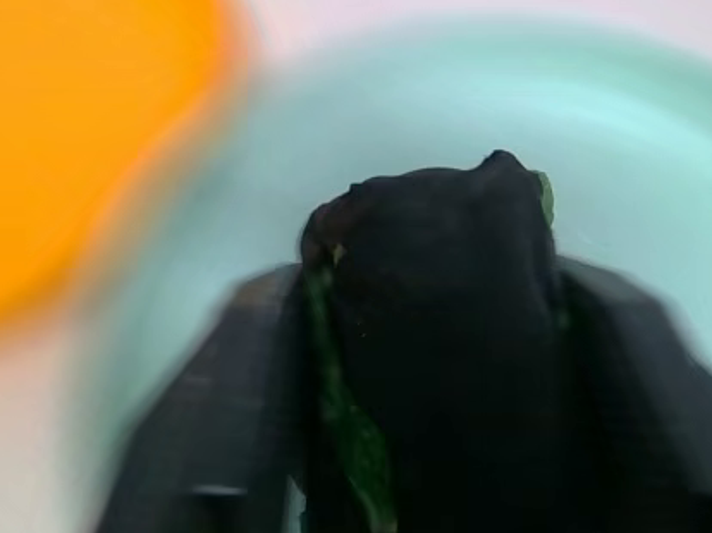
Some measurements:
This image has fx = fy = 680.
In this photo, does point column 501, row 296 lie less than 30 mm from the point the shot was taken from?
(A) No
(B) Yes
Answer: (A)
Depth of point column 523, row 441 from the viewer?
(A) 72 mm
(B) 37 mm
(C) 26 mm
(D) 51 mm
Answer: (A)
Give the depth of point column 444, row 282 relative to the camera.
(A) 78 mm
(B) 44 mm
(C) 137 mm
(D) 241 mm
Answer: (A)
